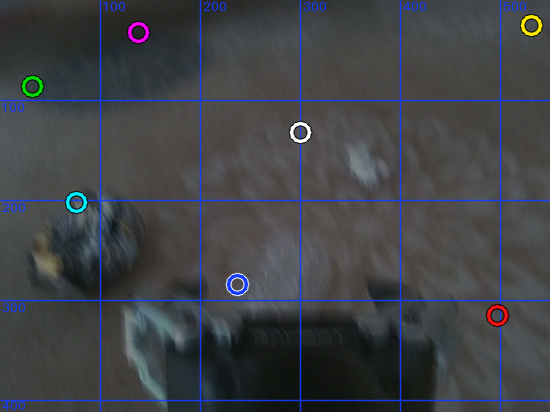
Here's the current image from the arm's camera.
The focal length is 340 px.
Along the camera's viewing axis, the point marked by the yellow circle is 67cm out.
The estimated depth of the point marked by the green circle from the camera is 67cm.
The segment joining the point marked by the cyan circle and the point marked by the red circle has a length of 38cm.
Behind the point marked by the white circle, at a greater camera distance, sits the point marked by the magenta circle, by 39cm.
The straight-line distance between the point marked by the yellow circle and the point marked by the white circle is 58cm.
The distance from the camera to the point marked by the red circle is 26cm.
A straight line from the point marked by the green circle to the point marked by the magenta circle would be 32cm long.
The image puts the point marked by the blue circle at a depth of 30cm.
